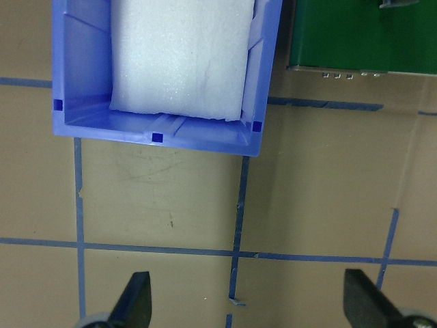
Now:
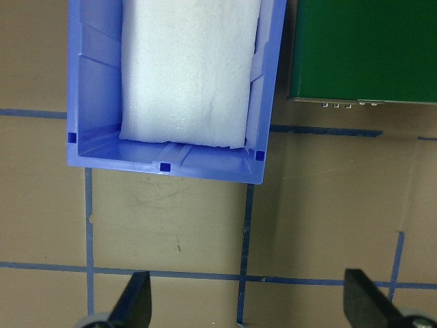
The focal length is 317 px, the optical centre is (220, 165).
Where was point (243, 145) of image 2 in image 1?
[239, 118]
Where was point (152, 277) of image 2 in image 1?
[144, 253]
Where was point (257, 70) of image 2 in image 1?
[256, 35]
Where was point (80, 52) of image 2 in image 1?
[65, 11]
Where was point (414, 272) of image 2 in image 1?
[407, 249]
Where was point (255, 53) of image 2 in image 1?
[253, 18]
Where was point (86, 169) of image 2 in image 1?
[75, 140]
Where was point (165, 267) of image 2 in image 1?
[158, 243]
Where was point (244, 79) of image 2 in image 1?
[241, 47]
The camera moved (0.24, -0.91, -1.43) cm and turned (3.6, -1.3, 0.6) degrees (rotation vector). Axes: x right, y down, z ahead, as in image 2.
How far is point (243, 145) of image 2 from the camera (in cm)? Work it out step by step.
Same point in image 1: (239, 118)
Lens distortion: small
With the camera's turn undone = (239, 118) rotated by (-3.6, 1.3, -0.6) degrees = (246, 138)
Parallax in y = 138 - 145 = -7 px, too small to triangulate
Depth: about 42.6 cm
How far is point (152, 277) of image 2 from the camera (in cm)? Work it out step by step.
Same point in image 1: (144, 253)
Lens distortion: small
With the camera's turn undone = (144, 253) rotated by (-3.6, 1.3, -0.6) degrees = (151, 275)
Parallax in y = 275 - 277 = -2 px, too small to triangulate
Depth: about 49.8 cm
